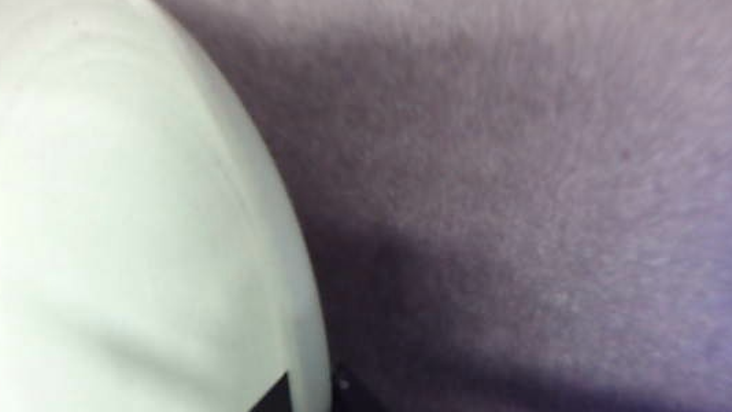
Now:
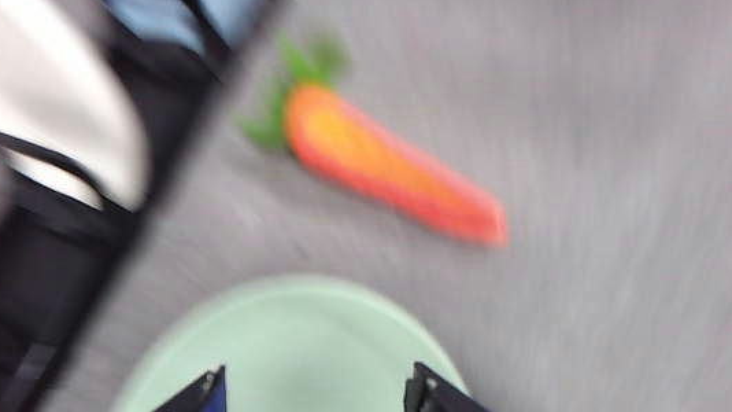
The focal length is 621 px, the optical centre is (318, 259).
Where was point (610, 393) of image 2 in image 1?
[667, 12]
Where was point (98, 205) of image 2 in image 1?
out of view
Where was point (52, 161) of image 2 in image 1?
out of view
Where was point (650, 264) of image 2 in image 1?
out of view
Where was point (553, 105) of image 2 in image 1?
out of view
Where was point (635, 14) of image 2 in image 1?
out of view
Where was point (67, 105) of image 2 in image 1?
out of view
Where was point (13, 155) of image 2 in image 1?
out of view
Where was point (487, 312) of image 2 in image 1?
out of view
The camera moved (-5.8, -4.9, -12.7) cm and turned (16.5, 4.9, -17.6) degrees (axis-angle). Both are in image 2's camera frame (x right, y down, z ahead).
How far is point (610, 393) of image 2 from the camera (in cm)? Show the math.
Same point in image 1: (667, 12)
Lens distortion: small
Without the rotation = (667, 12) rotated by (-16.5, -4.9, 17.6) degrees = (614, 303)
Parallax in y = 303 - 393 = -90 px
Pixels from centre = 303 - 259 = 44 px
Depth = (focal length * move down - pixels from centre * move ahead) / parallax = (621 * (-4.9) - 44 * (-12.7)) / (-90) = (-3042.9 - (-558.8)) / (-90) = -2484.1 / (-90) = 27.6 cm
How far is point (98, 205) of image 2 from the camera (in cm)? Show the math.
Same point in image 1: out of view, so can't triangulate
Depth: about 38.8 cm
